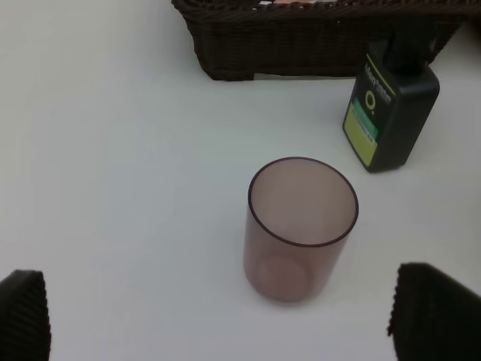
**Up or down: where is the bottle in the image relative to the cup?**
up

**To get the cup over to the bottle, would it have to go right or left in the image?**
right

